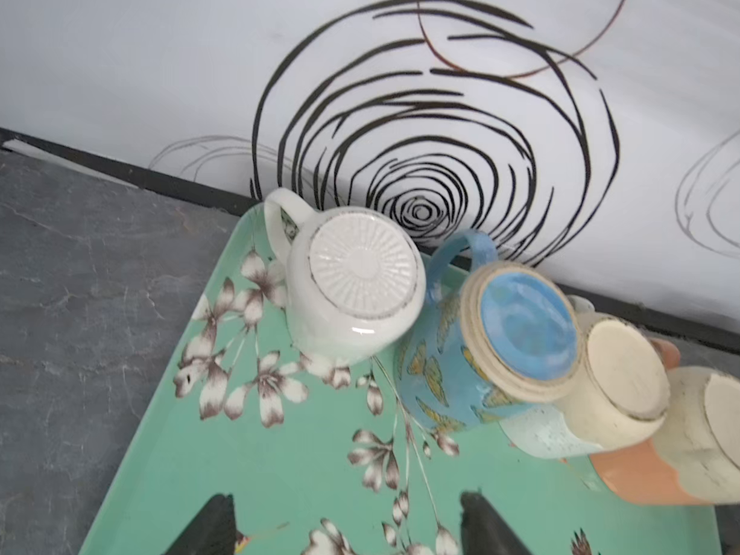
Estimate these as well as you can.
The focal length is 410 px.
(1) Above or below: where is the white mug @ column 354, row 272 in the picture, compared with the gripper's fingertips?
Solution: above
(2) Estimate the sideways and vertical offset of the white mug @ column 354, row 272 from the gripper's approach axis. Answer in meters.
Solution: right by 0.004 meters, then down by 0.024 meters
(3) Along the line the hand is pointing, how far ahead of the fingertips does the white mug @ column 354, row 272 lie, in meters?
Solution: around 0.166 meters
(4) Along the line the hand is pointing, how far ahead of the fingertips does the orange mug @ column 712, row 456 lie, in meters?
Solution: around 0.123 meters
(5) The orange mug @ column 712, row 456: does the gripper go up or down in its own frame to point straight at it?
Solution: down
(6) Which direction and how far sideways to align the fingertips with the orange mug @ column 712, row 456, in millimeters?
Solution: right by 237 millimeters
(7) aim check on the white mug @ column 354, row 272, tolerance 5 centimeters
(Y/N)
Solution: Y
